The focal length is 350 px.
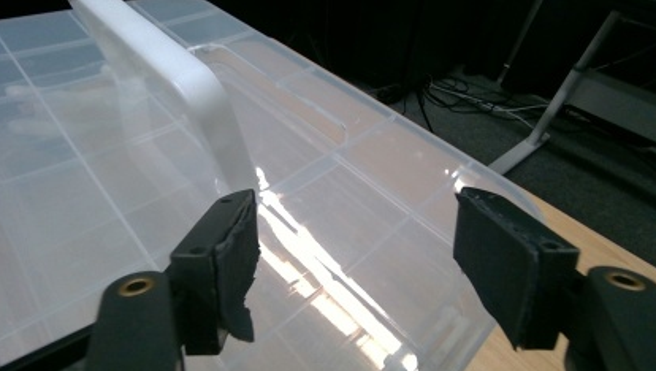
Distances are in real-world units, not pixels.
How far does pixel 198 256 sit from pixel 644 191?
1.899 metres

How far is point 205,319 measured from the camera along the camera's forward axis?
7.4 cm

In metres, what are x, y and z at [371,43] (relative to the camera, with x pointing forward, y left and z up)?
(1.585, -0.201, 0.653)

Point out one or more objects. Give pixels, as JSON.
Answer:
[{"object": "white carry handle", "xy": [164, 84]}]

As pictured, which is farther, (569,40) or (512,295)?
(569,40)

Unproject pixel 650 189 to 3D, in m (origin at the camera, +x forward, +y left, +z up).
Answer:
(1.430, -1.350, -0.017)

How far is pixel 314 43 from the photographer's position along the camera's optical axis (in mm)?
1549

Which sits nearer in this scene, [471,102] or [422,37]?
[422,37]

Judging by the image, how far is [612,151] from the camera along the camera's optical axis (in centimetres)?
159.2

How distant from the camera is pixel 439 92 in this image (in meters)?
1.830

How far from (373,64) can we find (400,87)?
0.172 metres

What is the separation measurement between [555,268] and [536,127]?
169.1 centimetres

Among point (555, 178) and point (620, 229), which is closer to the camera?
point (620, 229)

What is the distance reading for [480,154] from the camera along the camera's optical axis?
1500 mm

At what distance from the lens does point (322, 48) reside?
1602 millimetres

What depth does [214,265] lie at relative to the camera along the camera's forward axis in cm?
7.3

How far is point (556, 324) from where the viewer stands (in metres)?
0.068

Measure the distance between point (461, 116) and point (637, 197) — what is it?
0.778 m
